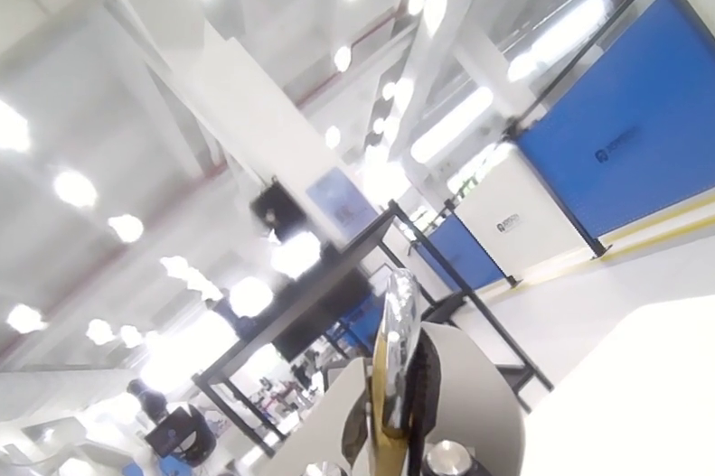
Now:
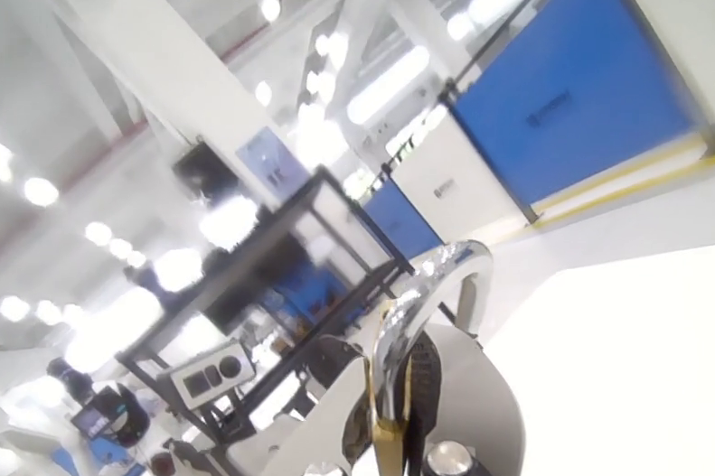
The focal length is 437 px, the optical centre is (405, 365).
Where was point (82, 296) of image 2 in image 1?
[160, 323]
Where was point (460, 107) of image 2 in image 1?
[526, 144]
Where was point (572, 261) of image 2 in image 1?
[643, 295]
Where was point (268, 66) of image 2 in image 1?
[338, 111]
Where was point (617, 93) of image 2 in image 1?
[691, 124]
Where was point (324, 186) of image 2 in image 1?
[393, 221]
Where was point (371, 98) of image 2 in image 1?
[435, 138]
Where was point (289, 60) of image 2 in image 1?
[358, 106]
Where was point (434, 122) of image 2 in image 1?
[497, 159]
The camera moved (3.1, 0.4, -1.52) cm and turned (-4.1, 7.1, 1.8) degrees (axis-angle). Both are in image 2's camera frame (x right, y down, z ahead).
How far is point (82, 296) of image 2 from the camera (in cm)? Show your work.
Match in image 1: (160, 323)
Lens distortion: too large to triangulate
Estimated depth ≈ 507.6 cm
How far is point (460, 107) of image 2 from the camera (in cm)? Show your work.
Match in image 1: (526, 144)
Lens distortion: small
Without the rotation = (526, 144) rotated by (4.1, -7.1, -1.8) degrees = (465, 107)
Shift in x = 465 − 460 = 5 px, too small to triangulate
Estimated depth ≈ 292.2 cm
